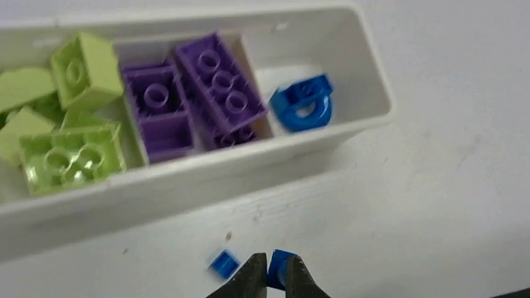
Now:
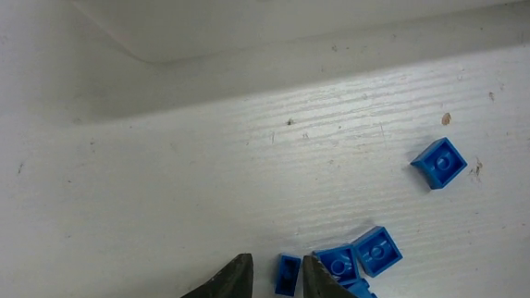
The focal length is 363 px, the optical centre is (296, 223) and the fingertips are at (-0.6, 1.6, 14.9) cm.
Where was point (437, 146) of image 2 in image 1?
[220, 255]
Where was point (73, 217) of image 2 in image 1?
out of view
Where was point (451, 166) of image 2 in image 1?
[231, 266]
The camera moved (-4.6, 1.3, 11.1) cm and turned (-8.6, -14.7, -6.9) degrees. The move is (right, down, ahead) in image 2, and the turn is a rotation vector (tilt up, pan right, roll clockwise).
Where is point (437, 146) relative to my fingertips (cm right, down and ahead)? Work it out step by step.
In image 1: (220, 255)
Lens distortion: small
Corrected for the turn = (220, 255) rotated by (8.6, 14.7, 6.9) degrees = (314, 197)
Disparity in x = 314 - 437 = -123 px
Pixels from centre = 314 - 296 = 18 px
Depth = (focal length * move right - pixels from centre * move ahead) / disparity = (363 * (-4.6) - 18 * 11.1) / (-123) = (-1669.8 - 199.8) / (-123) = -1869.6 / (-123) = 15.2 cm
Right of the camera = (x - centre x) * depth / focal length = (437 - 296) * 15.2 / 363 = 5.9 cm
Down from the camera = (y - centre y) * depth / focal length = (146 - 223) * 15.2 / 363 = -3.2 cm
Offset = (right, down, depth) - fingertips = (5.9, -3.2, 15.2) - (-0.6, 1.6, 14.9) = (6.5, -4.8, 0.3) cm
Between the fingers? no
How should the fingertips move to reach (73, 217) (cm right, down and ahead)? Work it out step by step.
In image 1: out of view, so can't triangulate
Depth ~ 14.5 cm
Right of the camera = (x - centre x) * depth / focal length = (73 - 296) * 14.5 / 363 = -8.9 cm
Down from the camera = (y - centre y) * depth / focal length = (217 - 223) * 14.5 / 363 = -0.2 cm
Offset = (right, down, depth) - fingertips = (-8.9, -0.2, 14.5) - (-0.6, 1.6, 14.9) = (-8.3, -1.8, -0.4) cm
Between the fingers? no
